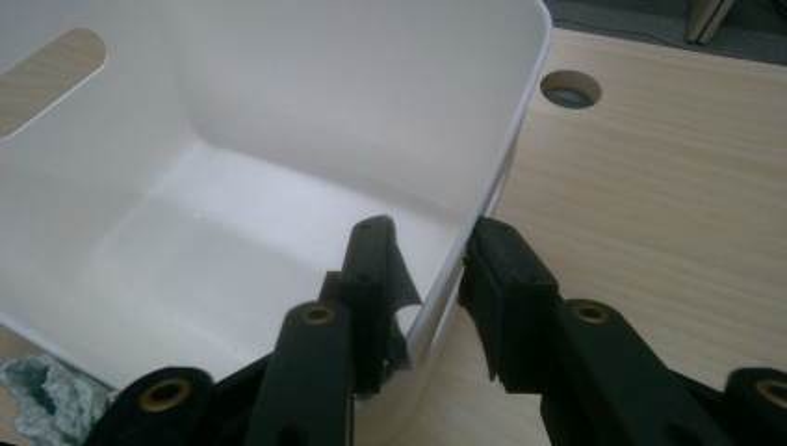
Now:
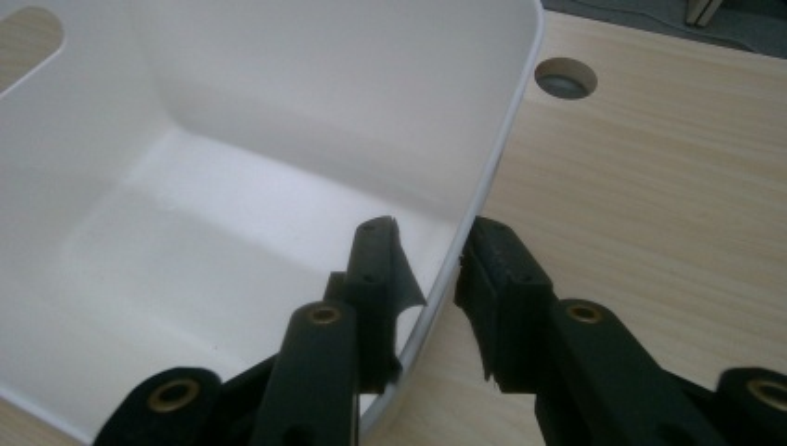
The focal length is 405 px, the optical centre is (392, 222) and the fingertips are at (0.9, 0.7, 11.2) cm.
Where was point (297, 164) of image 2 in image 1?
[313, 172]
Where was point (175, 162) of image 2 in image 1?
[198, 171]
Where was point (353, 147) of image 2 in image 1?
[367, 155]
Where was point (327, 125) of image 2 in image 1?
[342, 133]
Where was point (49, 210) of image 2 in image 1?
[81, 215]
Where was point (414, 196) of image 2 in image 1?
[422, 200]
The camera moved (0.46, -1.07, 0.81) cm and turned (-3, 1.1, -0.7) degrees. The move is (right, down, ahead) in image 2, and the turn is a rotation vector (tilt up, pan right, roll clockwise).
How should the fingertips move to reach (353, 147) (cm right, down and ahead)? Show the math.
Same point in image 1: (367, 155)
Lens distortion: small
With the camera's turn undone = (367, 155) rotated by (3, -1.1, 0.7) degrees = (360, 133)
Shift in y = 133 - 147 = -14 px
Pixels from centre = 133 - 222 = -89 px
Depth = (focal length * move down - pixels from centre * move ahead) / shift = (405 * (-1.07) - (-89) * 0.81) / (-14) = (-433.35 - (-72.09)) / (-14) = -361.26 / (-14) = 25.8 cm
Right of the camera = (x - centre x) * depth / focal length = (353 - 392) * 25.8 / 405 = -2.5 cm
Down from the camera = (y - centre y) * depth / focal length = (147 - 222) * 25.8 / 405 = -4.8 cm
From the fingertips = (right, down, depth) - fingertips = (-2.5, -4.8, 25.8) - (0.9, 0.7, 11.2) = (-3.4, -5.5, 14.6) cm
Between the fingers? no
